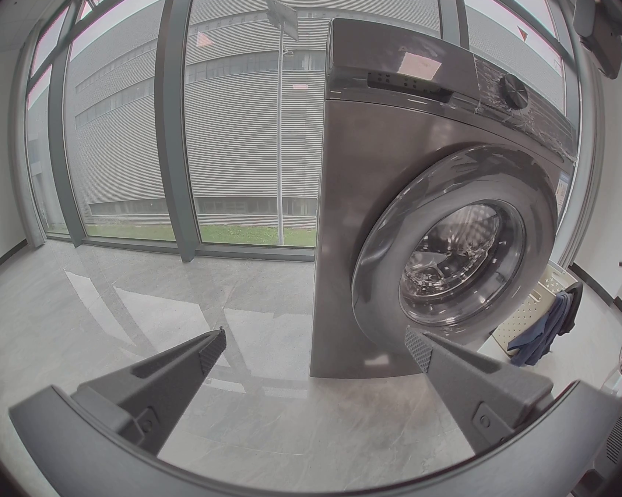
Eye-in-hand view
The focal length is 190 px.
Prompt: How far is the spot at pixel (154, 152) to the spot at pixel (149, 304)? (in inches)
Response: My estimate is 33.6in.

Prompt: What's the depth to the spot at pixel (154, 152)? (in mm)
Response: 851mm, roughly.

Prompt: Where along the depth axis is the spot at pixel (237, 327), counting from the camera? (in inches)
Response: Approximately 28.2in.

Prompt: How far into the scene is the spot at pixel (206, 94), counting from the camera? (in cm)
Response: The depth is 73.7cm.

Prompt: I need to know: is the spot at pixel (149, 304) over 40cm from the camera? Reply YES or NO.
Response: YES

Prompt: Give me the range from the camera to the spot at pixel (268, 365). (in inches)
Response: Roughly 23.3in from the viewpoint.

